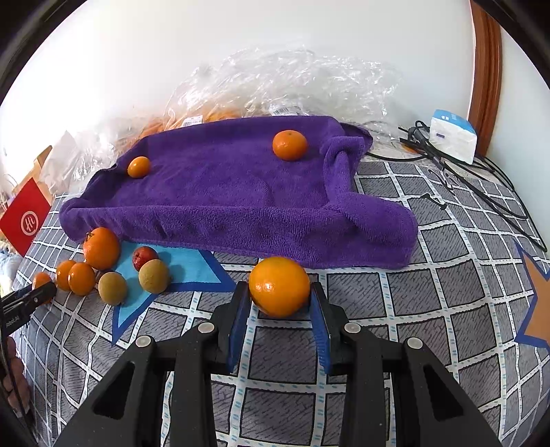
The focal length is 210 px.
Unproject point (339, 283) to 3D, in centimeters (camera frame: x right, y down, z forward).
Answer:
(4.0, 3.2, 13.3)

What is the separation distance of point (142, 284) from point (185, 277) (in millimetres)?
34

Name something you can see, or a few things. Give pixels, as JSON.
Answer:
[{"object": "purple towel", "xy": [223, 203]}, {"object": "black cables", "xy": [464, 169]}]

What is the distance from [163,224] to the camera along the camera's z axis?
150 mm

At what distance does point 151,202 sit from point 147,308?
130mm

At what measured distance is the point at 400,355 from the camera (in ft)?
0.20

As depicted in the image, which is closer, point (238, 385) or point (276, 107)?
point (238, 385)

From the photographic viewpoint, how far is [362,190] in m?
0.20

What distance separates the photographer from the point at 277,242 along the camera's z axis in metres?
0.14

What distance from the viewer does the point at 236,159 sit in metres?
0.25

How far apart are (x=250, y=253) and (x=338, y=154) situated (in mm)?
120

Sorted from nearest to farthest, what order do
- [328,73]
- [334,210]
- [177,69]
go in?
[334,210] → [328,73] → [177,69]

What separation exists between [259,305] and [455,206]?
0.714 ft

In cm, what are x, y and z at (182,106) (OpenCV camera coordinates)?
(-19.8, -26.1, 34.4)

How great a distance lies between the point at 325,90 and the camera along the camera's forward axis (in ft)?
0.97

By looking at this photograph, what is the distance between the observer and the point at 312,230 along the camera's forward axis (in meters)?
0.13

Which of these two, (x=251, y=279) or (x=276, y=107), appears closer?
(x=251, y=279)

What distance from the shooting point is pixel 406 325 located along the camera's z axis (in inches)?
4.12
